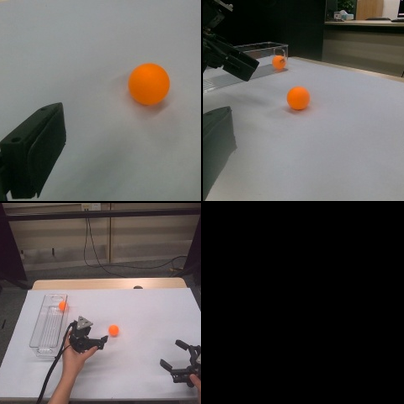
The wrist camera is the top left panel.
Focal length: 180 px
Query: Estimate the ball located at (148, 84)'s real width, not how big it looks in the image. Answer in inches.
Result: It measures about 1.5 inches.
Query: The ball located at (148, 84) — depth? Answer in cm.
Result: About 16.1 centimeters.
